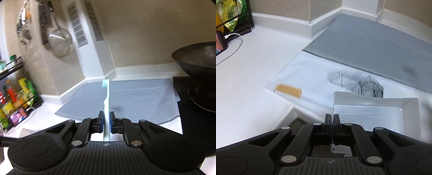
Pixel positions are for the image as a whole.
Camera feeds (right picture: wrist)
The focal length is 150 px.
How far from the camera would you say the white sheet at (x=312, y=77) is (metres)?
0.321 m

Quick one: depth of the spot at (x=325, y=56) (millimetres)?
377 mm

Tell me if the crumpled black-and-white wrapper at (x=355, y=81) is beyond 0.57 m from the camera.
no

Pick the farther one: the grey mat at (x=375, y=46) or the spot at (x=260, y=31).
the spot at (x=260, y=31)

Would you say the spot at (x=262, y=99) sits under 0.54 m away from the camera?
yes

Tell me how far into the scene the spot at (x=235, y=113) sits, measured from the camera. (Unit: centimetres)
27.1 cm

